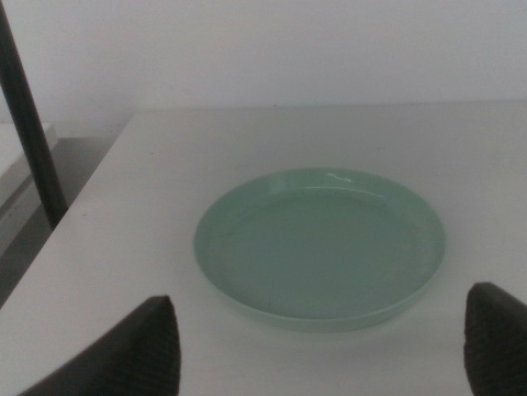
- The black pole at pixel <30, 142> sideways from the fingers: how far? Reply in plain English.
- The lateral shift required before the jaws line up with the black pole at pixel <30, 142> is 22.9 centimeters to the left.
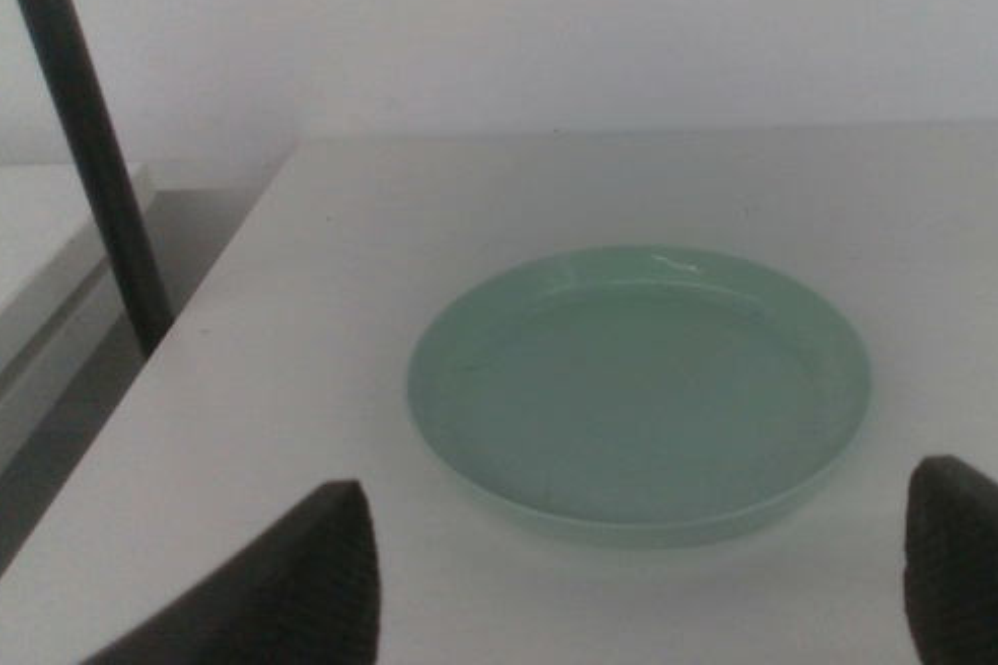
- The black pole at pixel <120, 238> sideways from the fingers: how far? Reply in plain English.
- The lateral shift required before the jaws line up with the black pole at pixel <120, 238> is 22.7 centimeters to the left.
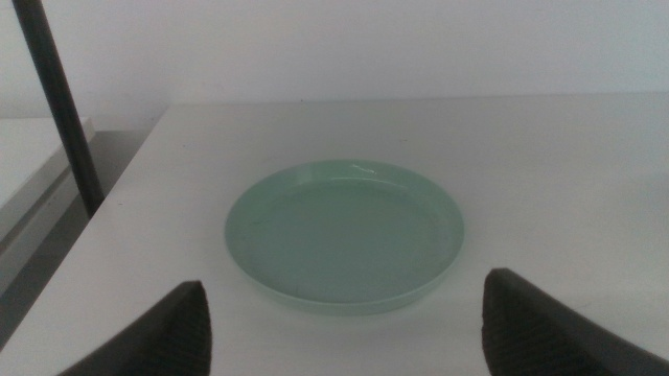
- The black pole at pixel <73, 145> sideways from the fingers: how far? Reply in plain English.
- The lateral shift required before the jaws line up with the black pole at pixel <73, 145> is 22.8 centimeters to the left.
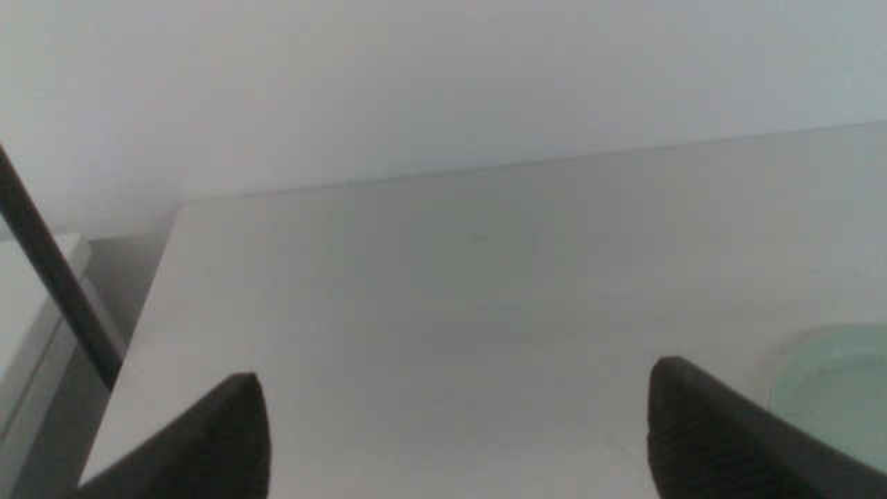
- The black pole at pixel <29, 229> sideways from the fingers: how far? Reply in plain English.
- The lateral shift required before the jaws line up with the black pole at pixel <29, 229> is 26.0 centimeters to the left.
